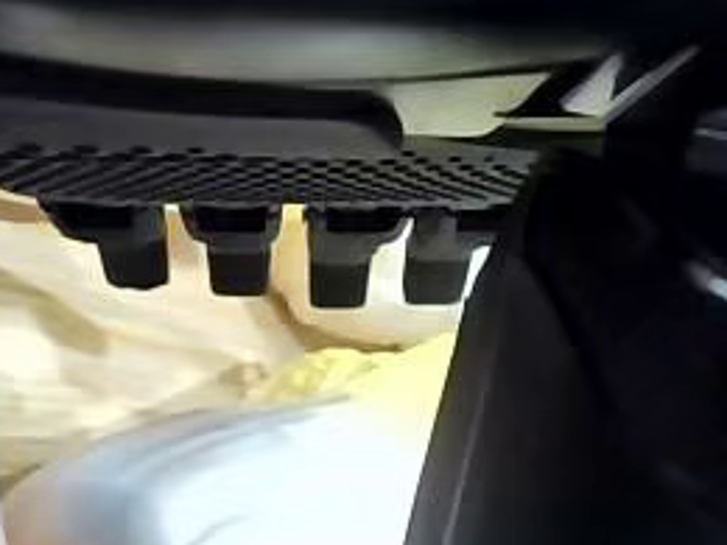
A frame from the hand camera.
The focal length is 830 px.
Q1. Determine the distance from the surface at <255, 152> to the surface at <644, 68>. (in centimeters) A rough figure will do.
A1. Close to 3 centimeters.

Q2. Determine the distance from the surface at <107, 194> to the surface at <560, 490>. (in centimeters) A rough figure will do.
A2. Close to 6 centimeters.

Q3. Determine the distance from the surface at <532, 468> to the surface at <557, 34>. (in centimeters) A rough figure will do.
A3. Close to 3 centimeters.

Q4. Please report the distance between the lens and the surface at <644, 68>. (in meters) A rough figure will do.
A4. It's 0.05 meters away.

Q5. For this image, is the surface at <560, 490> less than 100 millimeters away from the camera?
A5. Yes

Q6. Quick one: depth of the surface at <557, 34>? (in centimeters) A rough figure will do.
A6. Looks like 5 centimeters.

